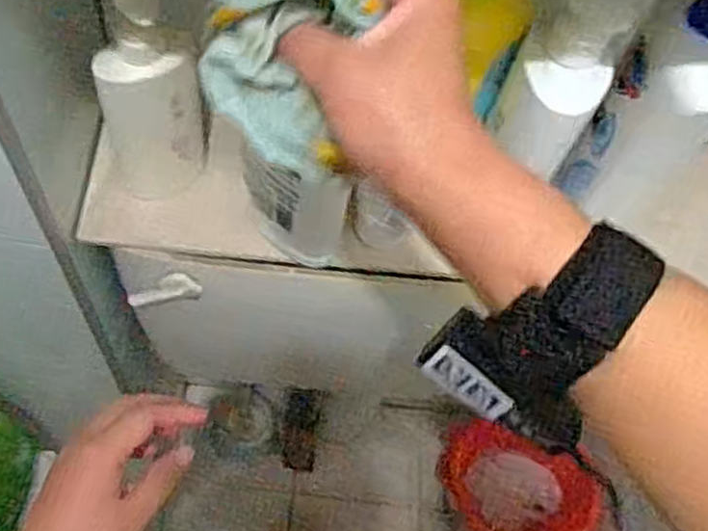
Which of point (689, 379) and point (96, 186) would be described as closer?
point (689, 379)

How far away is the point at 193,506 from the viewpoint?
1383 mm

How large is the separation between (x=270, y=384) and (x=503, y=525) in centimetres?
50.2

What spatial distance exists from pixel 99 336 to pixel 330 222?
1.202 ft

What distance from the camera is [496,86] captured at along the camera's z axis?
1.872 ft

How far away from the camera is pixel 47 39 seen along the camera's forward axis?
1.579ft

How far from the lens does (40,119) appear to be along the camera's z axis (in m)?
0.515

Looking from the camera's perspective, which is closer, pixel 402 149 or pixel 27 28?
pixel 402 149

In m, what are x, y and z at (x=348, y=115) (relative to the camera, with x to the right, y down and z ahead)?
(-0.004, -0.059, 0.295)

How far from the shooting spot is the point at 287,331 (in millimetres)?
1418

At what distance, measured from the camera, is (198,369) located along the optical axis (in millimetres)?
1376

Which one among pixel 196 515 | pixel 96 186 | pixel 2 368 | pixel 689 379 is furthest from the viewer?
pixel 196 515

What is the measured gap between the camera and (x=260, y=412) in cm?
142.4

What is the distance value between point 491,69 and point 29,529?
0.442m

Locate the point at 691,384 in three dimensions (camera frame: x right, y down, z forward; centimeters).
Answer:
(10.9, 4.0, 26.7)

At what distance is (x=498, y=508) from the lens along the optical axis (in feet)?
4.640

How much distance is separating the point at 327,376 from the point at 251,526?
0.337 m

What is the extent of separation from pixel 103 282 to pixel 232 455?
0.731 meters

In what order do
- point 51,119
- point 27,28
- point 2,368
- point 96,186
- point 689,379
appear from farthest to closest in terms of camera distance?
point 2,368, point 96,186, point 51,119, point 27,28, point 689,379

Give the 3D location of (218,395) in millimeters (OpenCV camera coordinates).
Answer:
(-270, 257, 1396)

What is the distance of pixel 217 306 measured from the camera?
1.349 metres

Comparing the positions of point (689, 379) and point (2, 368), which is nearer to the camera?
point (689, 379)

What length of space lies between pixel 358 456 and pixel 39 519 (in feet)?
3.715
